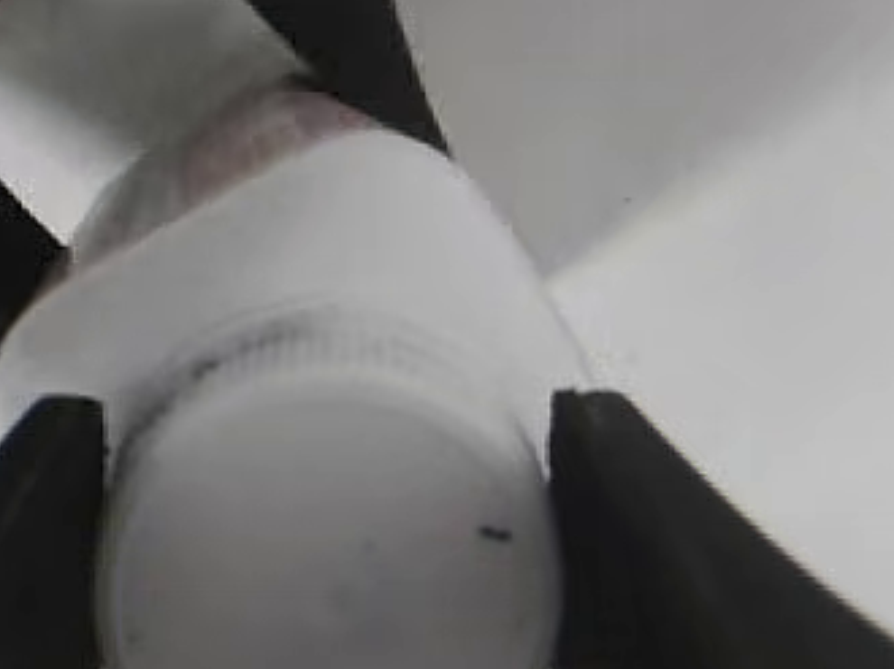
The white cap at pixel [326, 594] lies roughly 0.013 m from the fingertips.
